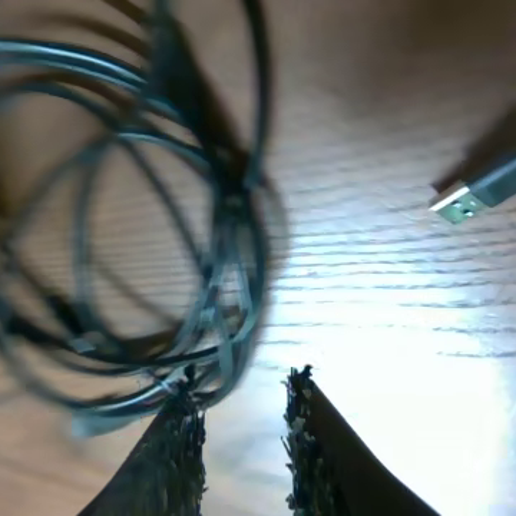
Q: Check whether the metal USB plug located at (x=485, y=194) sits less than 200 millimeters away from the jaw tips. Format: JSON
A: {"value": true}
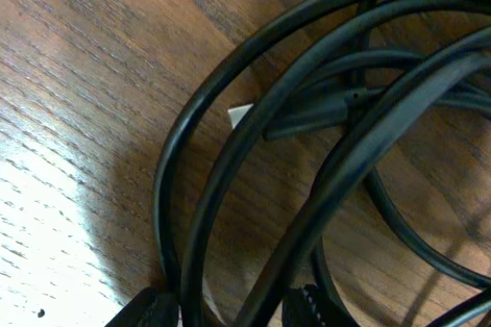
Q: Check whether the small white tag located at (x=241, y=112) sits less than 130 millimeters away from the jaw tips. Format: JSON
A: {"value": true}
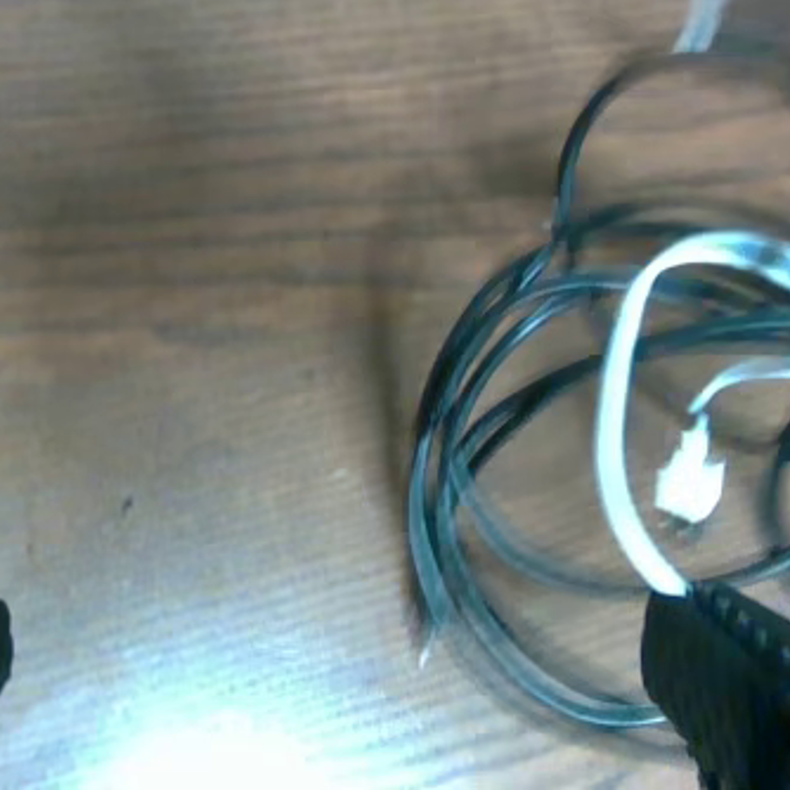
Q: Check whether the white plug located at (x=684, y=481) sits less than 100 millimeters away from the jaw tips. Format: JSON
A: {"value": false}
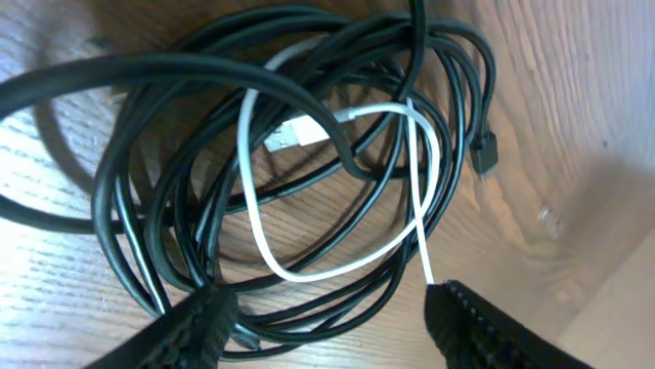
Q: Check whether the small black plug located at (x=486, y=154) sits less than 300 millimeters away from the jaw tips. Format: JSON
A: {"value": true}
